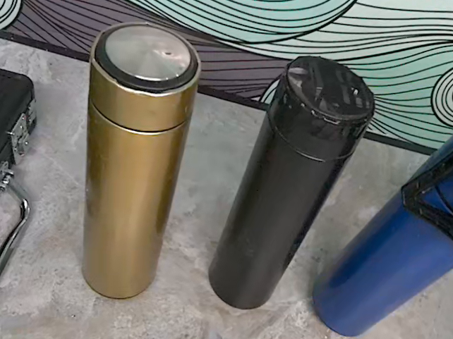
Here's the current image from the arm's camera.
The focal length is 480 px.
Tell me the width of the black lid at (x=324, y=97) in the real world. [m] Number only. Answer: 0.059
